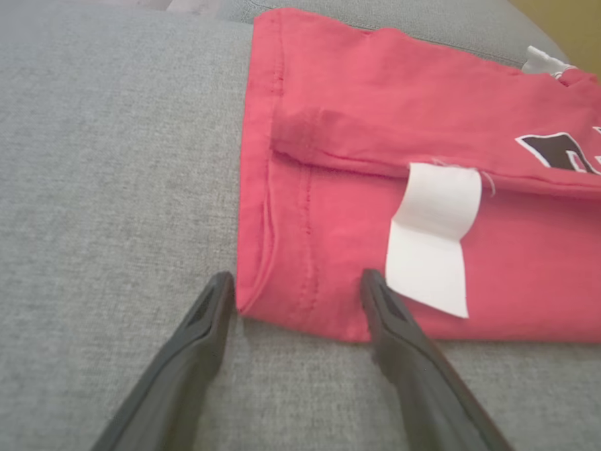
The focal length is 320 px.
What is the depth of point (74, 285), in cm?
9.1
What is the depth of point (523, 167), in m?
0.126
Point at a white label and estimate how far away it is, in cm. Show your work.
Location: (435, 239)
Endpoints: (390, 235), (460, 242)
Size in pixels = sqrt((460 - 390)^2 + (242 - 235)^2) = 70 px
Actual size ≈ 2.6 cm
Distance = focal length * actual size / size in pixels = 320 * 2.6 / 70 = 11.9 cm
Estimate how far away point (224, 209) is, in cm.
11.5
